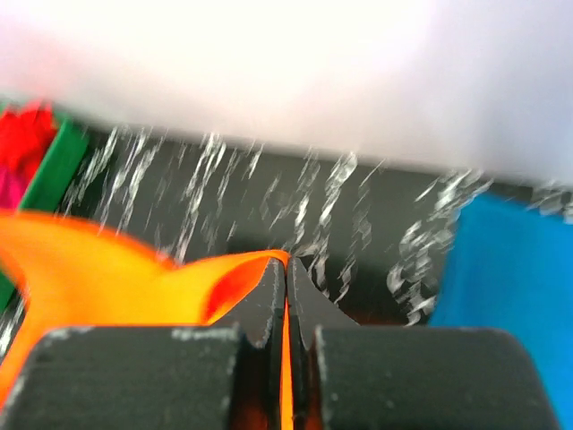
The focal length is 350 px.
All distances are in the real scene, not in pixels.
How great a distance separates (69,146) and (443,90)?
635mm

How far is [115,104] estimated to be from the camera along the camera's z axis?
51.2 centimetres

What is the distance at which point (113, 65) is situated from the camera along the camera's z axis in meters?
0.403

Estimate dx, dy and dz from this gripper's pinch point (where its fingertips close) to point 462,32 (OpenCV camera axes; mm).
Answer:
(112, -138, 72)

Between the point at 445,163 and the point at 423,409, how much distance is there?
0.399 m

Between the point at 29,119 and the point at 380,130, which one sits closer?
the point at 380,130

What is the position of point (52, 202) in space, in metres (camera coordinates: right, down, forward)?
(-0.433, -0.031, 0.633)

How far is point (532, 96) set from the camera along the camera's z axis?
0.253m

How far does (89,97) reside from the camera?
518mm

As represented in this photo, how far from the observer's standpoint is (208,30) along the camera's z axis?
294mm

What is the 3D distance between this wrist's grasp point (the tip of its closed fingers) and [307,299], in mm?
53

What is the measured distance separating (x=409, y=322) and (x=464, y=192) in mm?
157

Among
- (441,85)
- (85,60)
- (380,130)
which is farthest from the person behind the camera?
(85,60)

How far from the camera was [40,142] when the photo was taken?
0.639 metres

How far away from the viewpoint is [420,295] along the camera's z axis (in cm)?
37.5

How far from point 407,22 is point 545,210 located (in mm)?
255

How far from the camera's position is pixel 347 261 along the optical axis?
41.6cm

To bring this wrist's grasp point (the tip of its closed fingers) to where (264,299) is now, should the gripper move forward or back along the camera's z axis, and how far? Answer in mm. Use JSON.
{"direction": "back", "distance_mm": 53}

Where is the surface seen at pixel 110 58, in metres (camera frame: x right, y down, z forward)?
(-0.201, -0.179, 0.389)

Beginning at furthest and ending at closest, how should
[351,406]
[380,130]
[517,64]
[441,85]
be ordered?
[380,130] > [441,85] > [517,64] > [351,406]

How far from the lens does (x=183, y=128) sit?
526mm

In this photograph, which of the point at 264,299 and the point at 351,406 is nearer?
the point at 351,406

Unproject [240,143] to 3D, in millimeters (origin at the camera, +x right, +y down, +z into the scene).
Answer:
(-73, -110, 514)

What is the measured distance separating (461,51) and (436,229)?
206mm

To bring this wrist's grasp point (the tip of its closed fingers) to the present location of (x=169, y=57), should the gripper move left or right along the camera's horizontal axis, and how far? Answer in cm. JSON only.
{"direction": "left", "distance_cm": 12.0}

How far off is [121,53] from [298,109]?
0.653 feet

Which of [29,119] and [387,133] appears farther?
[29,119]
